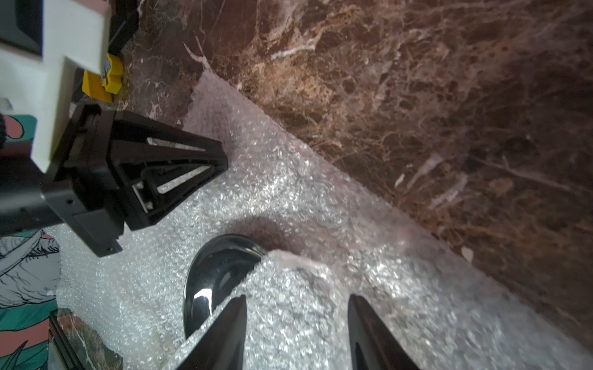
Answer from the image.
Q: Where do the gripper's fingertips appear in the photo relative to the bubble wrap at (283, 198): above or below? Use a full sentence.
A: In the photo, the gripper's fingertips are below the bubble wrap at (283, 198).
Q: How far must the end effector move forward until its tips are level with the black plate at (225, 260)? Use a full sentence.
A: The black plate at (225, 260) lies ahead of the gripper tips, along the gripper axis, by 0.073 meters.
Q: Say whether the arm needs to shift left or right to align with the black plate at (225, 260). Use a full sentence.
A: For alignment with the black plate at (225, 260), the direction of travel is left.
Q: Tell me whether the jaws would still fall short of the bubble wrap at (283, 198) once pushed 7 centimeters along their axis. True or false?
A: True
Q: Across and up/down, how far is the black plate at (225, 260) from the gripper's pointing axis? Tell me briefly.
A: Go 0.060 meters to the left and 0.043 meters down.
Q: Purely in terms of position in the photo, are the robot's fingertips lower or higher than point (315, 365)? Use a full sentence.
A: In the photo, the robot's fingertips appear higher than point (315, 365).
